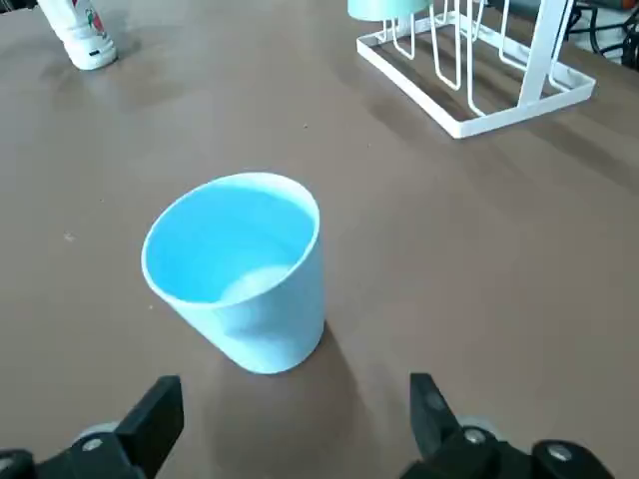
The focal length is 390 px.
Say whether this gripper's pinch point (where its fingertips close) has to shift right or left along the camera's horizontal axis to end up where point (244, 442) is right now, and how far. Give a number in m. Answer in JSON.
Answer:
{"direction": "left", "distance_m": 0.028}

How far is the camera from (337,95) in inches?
16.02

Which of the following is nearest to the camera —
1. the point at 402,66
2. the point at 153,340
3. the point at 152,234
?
the point at 152,234

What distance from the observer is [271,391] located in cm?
20.0

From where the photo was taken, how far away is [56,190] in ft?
1.18

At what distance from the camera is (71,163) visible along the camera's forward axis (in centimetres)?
39.2

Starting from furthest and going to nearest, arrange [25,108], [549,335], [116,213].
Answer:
[25,108] > [116,213] > [549,335]

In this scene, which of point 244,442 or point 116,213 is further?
point 116,213

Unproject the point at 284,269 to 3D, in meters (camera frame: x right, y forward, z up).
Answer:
(-0.021, 0.223, -0.017)

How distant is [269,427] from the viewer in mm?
188

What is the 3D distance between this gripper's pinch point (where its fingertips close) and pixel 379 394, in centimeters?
5.6

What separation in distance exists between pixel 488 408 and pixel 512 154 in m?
0.20

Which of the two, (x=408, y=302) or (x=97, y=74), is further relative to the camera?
(x=97, y=74)

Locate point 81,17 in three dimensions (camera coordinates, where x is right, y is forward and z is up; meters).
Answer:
(-0.331, 0.531, 0.310)

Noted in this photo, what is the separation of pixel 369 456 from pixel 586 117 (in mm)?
316

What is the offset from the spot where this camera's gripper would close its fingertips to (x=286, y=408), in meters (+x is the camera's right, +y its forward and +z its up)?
(-0.009, 0.037, -0.029)

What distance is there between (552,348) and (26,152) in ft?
1.71

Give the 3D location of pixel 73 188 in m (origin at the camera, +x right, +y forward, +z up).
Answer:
(-0.232, 0.359, 0.050)

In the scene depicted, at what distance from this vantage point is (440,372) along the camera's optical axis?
0.19 meters

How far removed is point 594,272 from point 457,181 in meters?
0.11

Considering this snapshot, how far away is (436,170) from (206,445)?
0.790ft

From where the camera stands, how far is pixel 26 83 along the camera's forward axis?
1.870 ft

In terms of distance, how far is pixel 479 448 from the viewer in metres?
0.09

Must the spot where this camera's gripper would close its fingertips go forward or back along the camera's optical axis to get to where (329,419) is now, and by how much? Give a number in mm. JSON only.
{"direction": "forward", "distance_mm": 30}

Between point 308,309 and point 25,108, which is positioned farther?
point 25,108

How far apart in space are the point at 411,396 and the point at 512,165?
0.23m

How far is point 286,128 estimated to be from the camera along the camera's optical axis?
376 mm
